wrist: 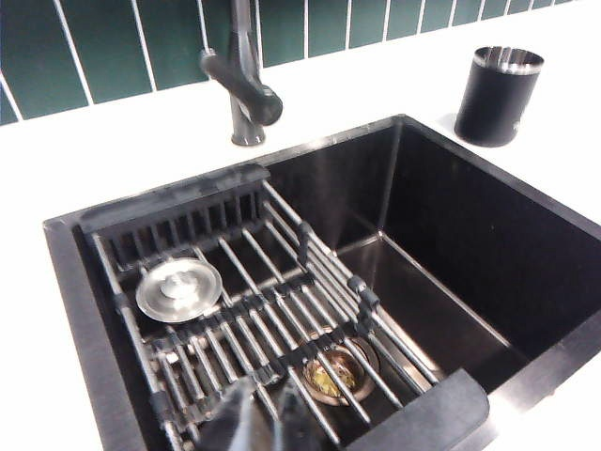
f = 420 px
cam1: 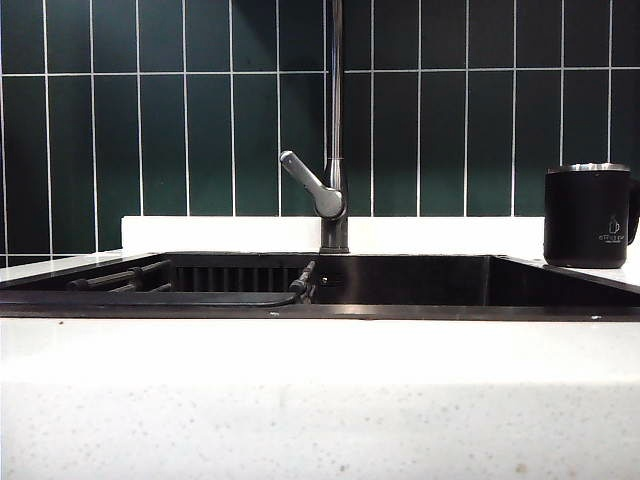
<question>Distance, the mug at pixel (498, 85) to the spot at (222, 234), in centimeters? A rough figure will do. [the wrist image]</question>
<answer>38</answer>
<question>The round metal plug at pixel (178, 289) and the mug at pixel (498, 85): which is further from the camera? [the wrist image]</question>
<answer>mug</answer>
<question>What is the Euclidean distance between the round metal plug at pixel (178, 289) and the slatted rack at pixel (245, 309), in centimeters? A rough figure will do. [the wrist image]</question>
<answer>7</answer>
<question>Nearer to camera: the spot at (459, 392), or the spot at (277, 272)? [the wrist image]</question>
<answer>spot at (459, 392)</answer>
